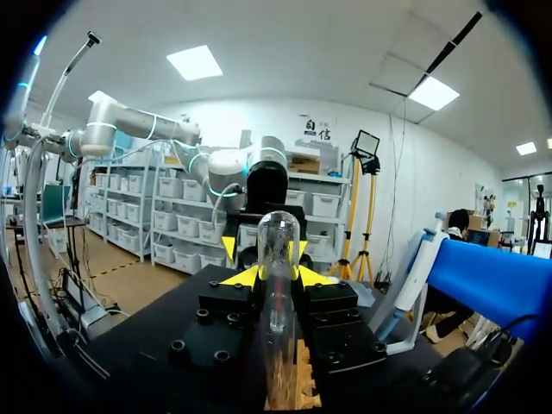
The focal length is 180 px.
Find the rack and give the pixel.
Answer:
(293,379)

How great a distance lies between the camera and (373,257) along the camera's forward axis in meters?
2.19

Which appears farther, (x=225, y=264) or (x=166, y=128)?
(x=225, y=264)

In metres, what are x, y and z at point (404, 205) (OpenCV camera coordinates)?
(1.816, 0.056, 2.183)

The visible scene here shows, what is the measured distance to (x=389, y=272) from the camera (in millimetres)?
2154

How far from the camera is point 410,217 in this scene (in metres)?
2.17

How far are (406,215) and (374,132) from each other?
129.5 cm

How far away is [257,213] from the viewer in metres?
0.31

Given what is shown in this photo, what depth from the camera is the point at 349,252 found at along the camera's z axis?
2199 mm

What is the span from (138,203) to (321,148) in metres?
2.89

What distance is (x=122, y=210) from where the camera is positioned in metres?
2.01

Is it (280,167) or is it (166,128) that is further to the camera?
(166,128)

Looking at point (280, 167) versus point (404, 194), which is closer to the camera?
point (280, 167)

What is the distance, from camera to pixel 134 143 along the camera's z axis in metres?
2.50

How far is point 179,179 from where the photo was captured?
1.93m

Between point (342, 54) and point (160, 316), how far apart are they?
7.503 ft

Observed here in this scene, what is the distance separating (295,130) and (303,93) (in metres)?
0.58

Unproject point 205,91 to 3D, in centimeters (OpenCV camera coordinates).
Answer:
(-114.4, -170.9, 229.1)
